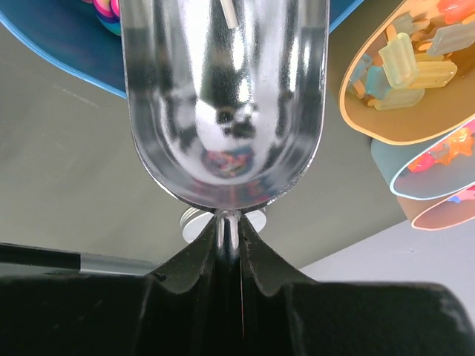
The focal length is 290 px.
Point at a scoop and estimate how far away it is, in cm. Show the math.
Pixel: (226, 100)
Edges: (131, 124), (322, 124)
Size in the image = 322 - 131 = 191 px
Real size ~ 6.4 cm
Depth = focal length * real size / size in the image = 290 * 6.4 / 191 = 9.7 cm
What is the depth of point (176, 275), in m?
0.071
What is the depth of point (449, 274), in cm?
40.3
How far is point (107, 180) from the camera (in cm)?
21.2
